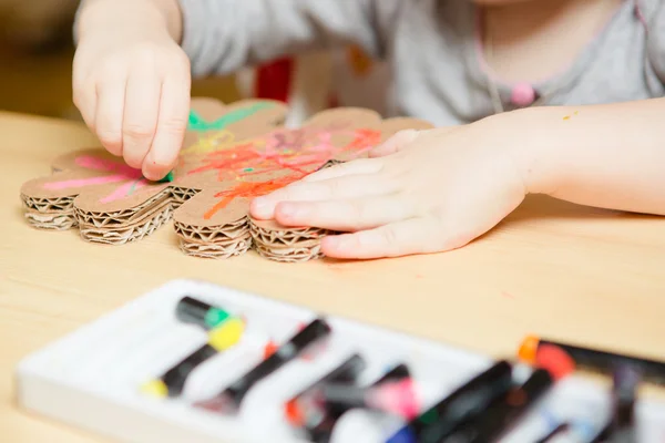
**What's your best estimate of how long the cardboard cutout near <207, 182> is? Report lengths in cm. Answer in JSON.**
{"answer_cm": 22.5}

**Of the cardboard cutout near <207, 182> and the black marker pen near <268, 366>, which has the smaller depth? Answer in JSON.**
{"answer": "black marker pen"}

